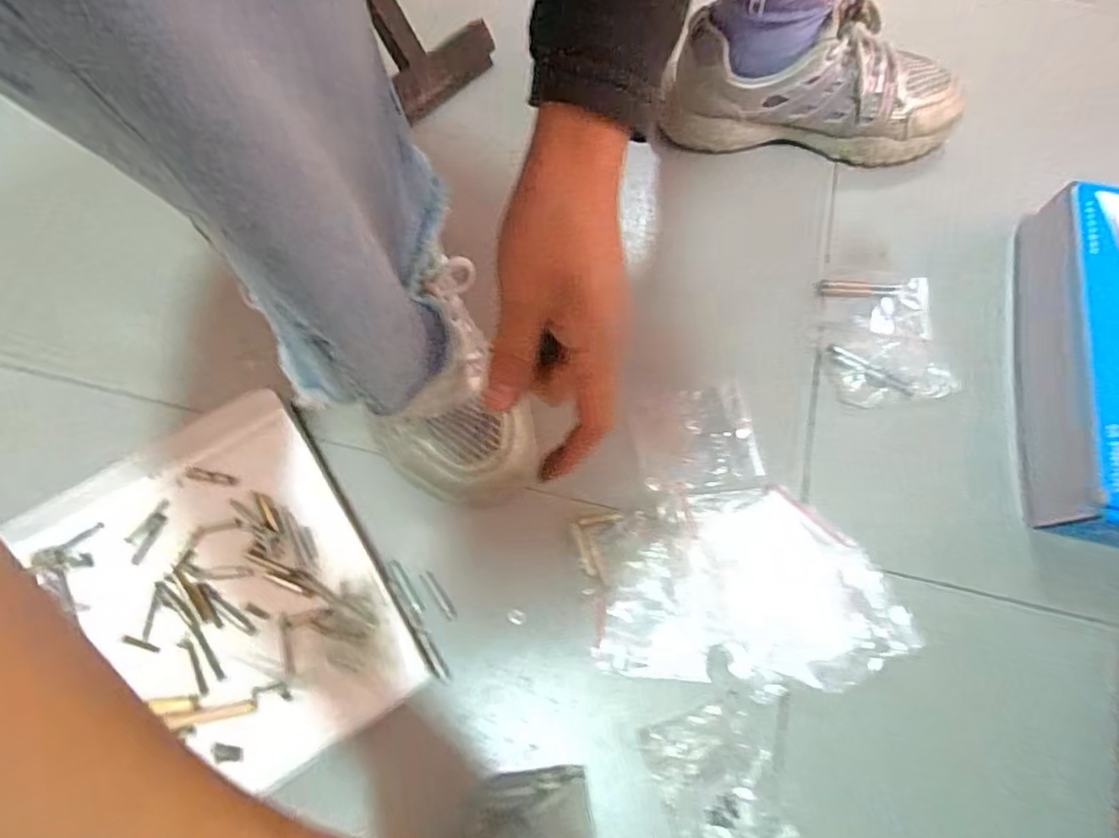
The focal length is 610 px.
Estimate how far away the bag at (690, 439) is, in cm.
41.3
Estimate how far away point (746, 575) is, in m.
0.362
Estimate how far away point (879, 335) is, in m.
0.437
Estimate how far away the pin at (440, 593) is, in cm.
38.7
